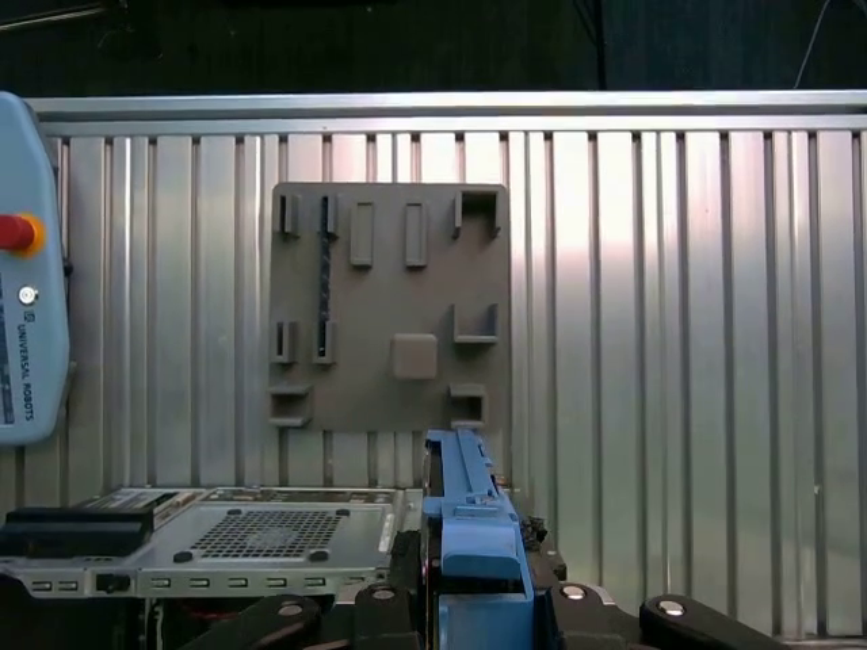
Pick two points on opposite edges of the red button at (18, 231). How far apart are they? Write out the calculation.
Real span ≈ 2.8 cm
Opposite edges: (18, 215), (18, 251)
Span in pixels = 251 − 215 = 36 px
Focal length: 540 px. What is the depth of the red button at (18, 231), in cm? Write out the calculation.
Depth = focal length × real span ÷ span in pixels = 540 × 2.8 ÷ 36 = 42.0 cm
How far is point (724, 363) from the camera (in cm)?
47.4
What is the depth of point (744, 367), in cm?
47.4
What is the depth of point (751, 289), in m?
0.475
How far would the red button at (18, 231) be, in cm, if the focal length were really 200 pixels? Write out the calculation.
Depth = focal length × real span ÷ span in pixels = 200 × 2.8 ÷ 36 = 15.6 cm
